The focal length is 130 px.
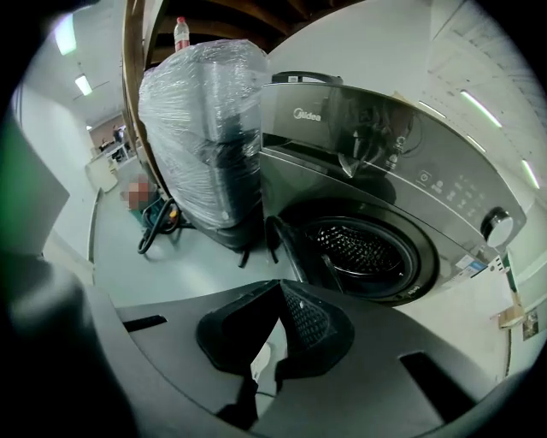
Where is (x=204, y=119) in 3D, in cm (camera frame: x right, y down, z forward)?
(-24.6, -33.3, 34.1)

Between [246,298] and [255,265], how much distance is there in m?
0.757

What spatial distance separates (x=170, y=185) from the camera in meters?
0.654

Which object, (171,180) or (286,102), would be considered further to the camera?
(171,180)

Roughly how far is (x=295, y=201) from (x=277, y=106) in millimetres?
184

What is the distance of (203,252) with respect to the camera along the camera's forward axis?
818 mm

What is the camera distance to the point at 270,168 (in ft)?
0.856

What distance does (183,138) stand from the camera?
37.9 cm

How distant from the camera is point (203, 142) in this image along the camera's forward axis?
0.395 m

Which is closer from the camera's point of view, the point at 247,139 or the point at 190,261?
the point at 247,139

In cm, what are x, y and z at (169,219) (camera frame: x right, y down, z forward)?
(-90.6, 1.6, 90.4)

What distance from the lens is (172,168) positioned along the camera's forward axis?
50.5 cm

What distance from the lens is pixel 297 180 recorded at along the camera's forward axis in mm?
245

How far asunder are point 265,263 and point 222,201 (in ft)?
1.520

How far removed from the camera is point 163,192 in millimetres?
1033

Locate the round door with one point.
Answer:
(287, 245)

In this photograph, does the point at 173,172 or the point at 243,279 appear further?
the point at 243,279

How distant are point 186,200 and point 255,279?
23.91 inches
